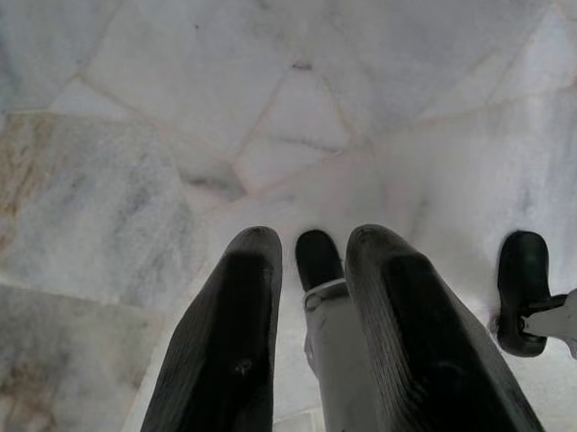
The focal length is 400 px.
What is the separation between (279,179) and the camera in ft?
2.220

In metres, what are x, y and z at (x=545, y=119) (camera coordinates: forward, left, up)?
(0.642, -0.418, 0.158)

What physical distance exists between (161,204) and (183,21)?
32.3 centimetres

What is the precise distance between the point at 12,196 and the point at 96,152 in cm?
18.5

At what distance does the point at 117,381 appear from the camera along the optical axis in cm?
71.6

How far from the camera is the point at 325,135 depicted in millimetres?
668

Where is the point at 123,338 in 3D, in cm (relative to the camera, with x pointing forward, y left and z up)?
(71.3, 29.8, -22.2)

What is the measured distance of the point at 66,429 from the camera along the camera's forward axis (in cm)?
73.0

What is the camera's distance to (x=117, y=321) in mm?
713

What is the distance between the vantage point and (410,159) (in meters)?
0.658

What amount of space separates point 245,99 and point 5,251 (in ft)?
1.732

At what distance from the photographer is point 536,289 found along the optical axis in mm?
618

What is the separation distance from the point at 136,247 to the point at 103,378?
251mm

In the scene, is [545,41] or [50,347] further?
[50,347]

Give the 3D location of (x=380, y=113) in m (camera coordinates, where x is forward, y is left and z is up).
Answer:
(0.660, -0.153, 0.171)

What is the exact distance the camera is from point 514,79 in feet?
2.112

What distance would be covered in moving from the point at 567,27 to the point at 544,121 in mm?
154

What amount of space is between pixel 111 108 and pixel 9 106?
202mm

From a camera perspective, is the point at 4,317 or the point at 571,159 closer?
the point at 571,159

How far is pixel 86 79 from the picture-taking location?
0.706 m

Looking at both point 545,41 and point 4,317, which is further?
point 4,317
